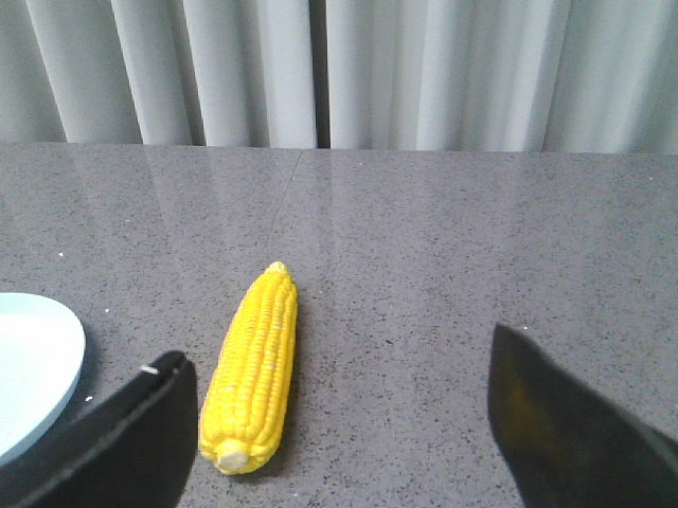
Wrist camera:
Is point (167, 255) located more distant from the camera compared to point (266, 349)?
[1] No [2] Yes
2
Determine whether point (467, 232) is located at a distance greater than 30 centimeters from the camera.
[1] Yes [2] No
1
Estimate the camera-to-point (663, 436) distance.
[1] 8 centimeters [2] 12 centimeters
1
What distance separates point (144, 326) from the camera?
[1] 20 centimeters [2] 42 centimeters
2
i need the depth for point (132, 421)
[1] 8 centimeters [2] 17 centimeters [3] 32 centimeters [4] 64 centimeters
1
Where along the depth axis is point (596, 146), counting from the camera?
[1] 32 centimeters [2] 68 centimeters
2
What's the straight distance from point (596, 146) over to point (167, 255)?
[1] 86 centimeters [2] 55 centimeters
2
